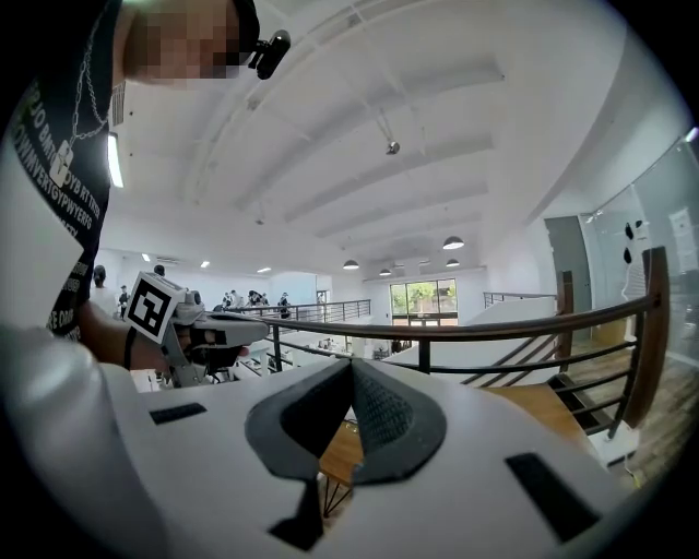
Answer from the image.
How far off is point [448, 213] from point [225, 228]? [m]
Close to 6.83m.
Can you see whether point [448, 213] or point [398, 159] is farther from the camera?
That would be point [448, 213].
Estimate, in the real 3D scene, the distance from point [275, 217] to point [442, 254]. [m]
Looks like 6.27m.
